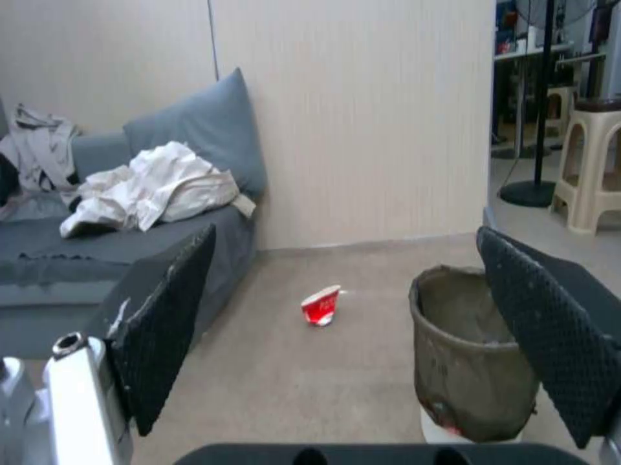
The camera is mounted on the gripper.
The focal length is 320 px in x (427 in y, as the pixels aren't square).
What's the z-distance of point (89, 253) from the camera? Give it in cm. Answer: 101.5 cm
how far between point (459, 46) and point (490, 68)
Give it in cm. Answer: 15.8 cm
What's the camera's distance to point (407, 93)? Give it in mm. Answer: 1502 mm
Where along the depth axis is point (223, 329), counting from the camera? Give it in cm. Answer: 116.2 cm
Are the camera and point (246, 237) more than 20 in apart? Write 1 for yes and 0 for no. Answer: 1
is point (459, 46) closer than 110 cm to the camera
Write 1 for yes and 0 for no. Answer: 0
